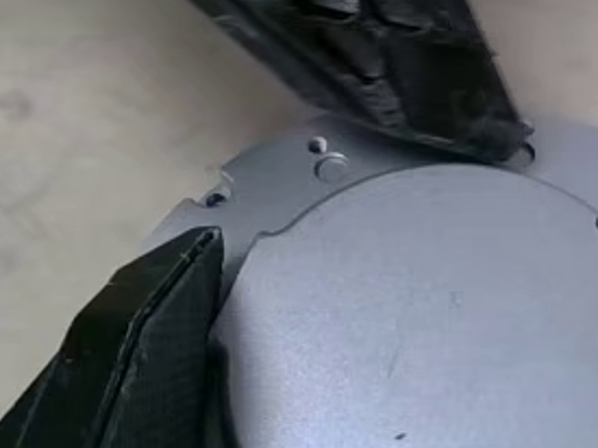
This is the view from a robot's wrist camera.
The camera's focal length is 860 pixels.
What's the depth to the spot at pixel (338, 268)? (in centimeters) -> It's 10.3 cm away.
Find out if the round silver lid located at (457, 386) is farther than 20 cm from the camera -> nope
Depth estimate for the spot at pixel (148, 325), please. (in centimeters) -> 8.4 cm, roughly.
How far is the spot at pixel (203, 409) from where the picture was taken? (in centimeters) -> The camera is 9.7 cm from the spot at pixel (203, 409).
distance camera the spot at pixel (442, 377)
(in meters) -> Maybe 0.094 m.
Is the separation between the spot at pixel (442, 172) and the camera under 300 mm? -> yep
